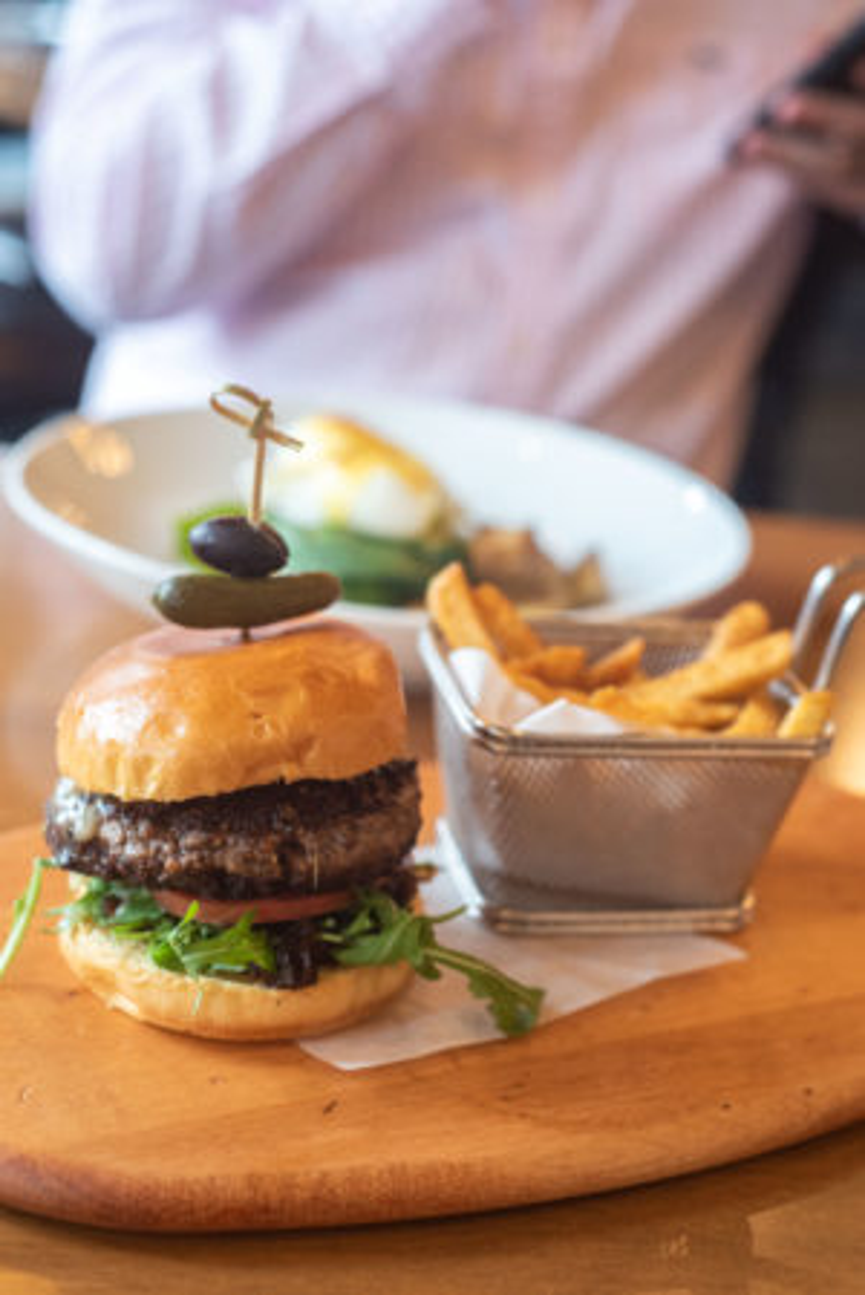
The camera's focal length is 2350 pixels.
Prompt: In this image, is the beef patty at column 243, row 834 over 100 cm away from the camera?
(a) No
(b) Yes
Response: (a)

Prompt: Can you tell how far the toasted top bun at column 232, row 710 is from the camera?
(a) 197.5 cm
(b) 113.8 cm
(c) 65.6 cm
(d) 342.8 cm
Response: (c)

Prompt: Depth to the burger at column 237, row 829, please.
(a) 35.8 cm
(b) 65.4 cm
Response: (b)

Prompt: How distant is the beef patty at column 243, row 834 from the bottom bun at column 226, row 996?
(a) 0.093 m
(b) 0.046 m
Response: (b)

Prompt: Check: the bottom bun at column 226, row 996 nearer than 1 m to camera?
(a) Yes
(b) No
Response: (a)

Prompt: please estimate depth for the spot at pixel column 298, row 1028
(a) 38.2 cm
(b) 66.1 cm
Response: (b)

